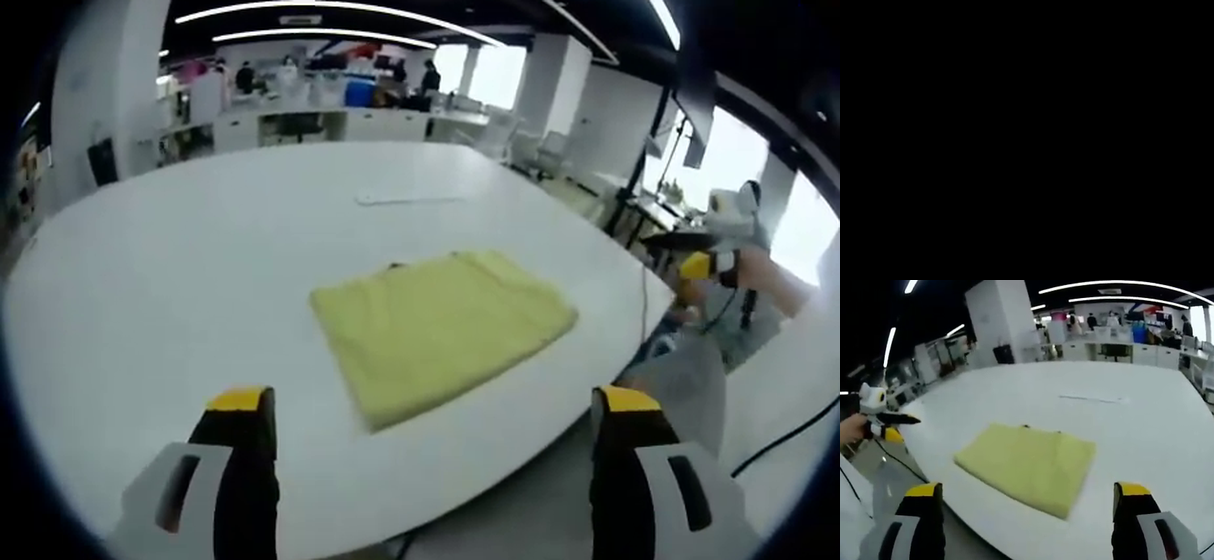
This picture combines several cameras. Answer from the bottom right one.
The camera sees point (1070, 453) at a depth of 35.4 centimeters.
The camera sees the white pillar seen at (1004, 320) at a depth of 253.9 centimeters.
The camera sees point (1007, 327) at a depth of 259.2 centimeters.
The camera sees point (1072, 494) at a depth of 27.1 centimeters.
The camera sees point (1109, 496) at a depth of 24.2 centimeters.
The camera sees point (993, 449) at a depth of 44.4 centimeters.
